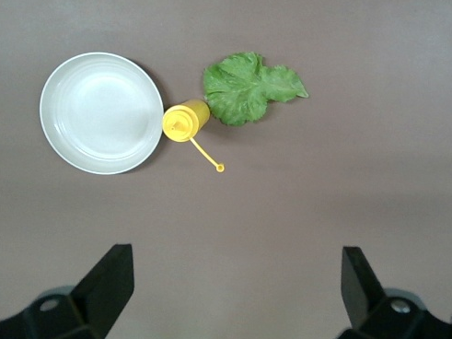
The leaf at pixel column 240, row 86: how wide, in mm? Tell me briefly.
Approximately 141 mm.
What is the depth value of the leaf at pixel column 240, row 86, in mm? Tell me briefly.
Around 582 mm.
